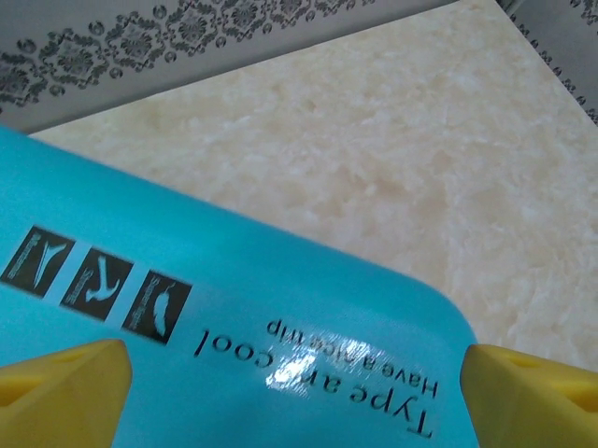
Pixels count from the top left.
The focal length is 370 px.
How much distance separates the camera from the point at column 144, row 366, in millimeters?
I'd estimate 151 mm.
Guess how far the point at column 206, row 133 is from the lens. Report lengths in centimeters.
Close to 42.3 cm.
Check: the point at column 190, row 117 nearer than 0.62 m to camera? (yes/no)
yes
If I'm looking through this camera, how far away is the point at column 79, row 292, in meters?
I'd say 0.156 m.
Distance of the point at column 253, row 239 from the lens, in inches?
Looks like 7.1 in.
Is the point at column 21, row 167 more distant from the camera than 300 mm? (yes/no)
no
